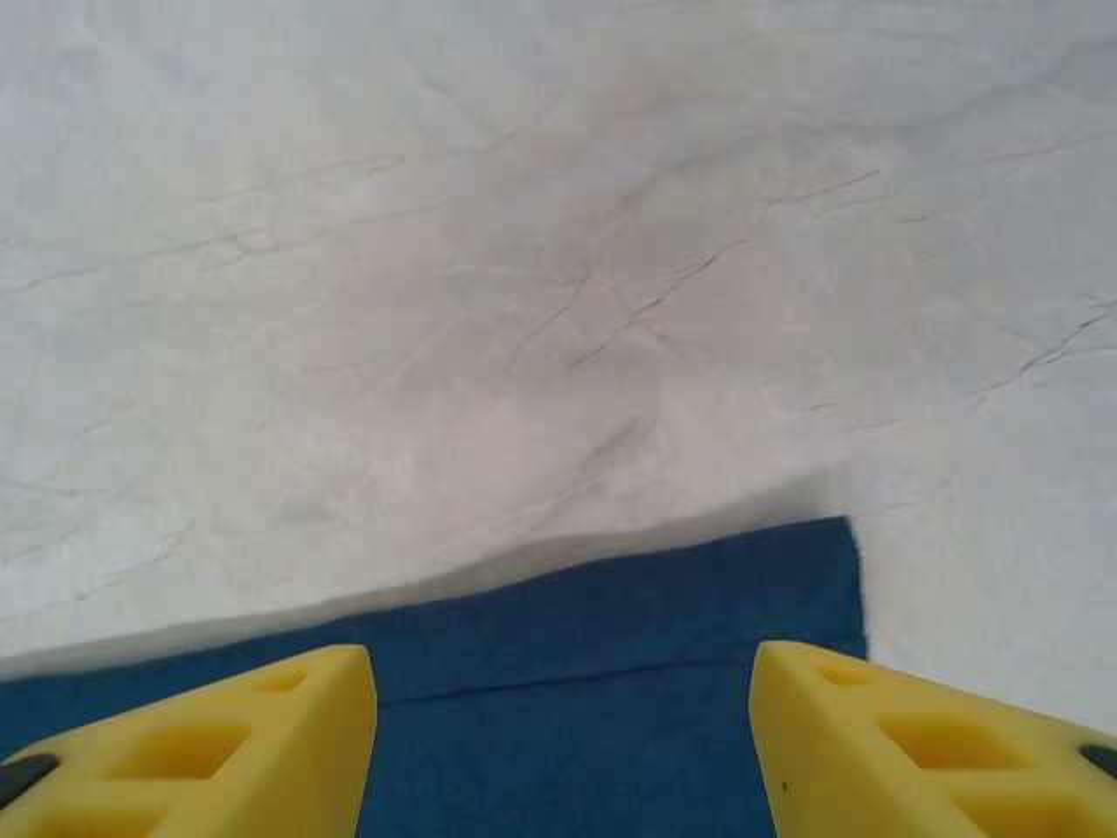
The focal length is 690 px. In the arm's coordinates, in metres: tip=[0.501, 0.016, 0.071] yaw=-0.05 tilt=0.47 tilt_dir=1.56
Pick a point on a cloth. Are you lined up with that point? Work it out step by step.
Cloth: at (568, 702)
Going straight down, the gripper lands at: (565, 587)
Offset right in the picture ~ 0.000 m
Offset up in the picture ~ -0.026 m
Picture right, in the arm's axes = (cos(yaw), sin(yaw)) = (cos(-0.05), sin(-0.05)) = (0.999, -0.050)
Picture up, in the arm's axes = (-sin(yaw), cos(yaw)) = (0.050, 0.999)
Move = offset right * picture right + offset up * picture up = 0.000 * (0.999, -0.050) + (-0.026) * (0.050, 0.999) = (-0.001, -0.026) m
New position = tip + move = (0.501, 0.016) + (-0.001, -0.026) = (0.500, -0.010) m
Length of the move = sqrt((-0.001)**2 + (-0.026)**2) = 0.026 m
Lined up (within 0.02 m)? 0.026 >= 0.02, so no
